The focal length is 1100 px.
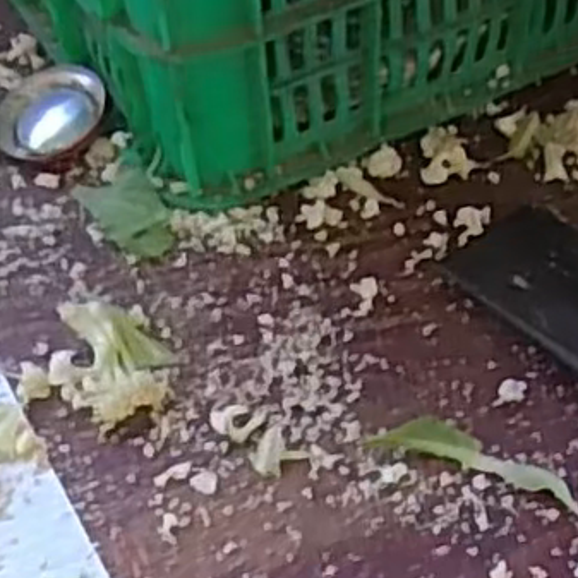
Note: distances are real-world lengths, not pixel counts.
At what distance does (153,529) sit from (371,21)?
0.880 ft

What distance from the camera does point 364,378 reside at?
524mm

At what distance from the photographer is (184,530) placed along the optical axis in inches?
18.86

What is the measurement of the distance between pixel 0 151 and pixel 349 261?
205 millimetres

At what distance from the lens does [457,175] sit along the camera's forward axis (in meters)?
0.60

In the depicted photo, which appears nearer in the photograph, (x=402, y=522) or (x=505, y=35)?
(x=402, y=522)

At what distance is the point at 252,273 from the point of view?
22.45 inches

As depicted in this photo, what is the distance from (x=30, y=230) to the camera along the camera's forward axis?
59.7 centimetres

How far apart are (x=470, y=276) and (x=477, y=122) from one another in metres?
0.11

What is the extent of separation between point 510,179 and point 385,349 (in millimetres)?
135

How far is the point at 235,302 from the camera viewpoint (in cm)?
55.9

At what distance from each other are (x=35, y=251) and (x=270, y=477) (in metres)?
0.18

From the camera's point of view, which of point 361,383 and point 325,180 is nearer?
point 361,383

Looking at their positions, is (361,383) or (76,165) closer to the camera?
(361,383)

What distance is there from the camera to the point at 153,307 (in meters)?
0.56

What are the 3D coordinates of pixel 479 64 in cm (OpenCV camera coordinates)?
(10.8, -12.6, 62.6)

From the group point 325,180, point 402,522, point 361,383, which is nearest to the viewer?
point 402,522

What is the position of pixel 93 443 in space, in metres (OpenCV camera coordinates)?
(-0.089, 0.071, 0.511)

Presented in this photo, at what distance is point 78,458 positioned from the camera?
19.91 inches

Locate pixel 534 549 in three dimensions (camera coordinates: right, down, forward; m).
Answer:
(0.105, 0.112, 0.458)

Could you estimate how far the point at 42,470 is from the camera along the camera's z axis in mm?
503

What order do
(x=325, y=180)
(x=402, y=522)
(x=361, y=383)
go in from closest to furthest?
1. (x=402, y=522)
2. (x=361, y=383)
3. (x=325, y=180)

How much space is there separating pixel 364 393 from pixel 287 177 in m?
0.14
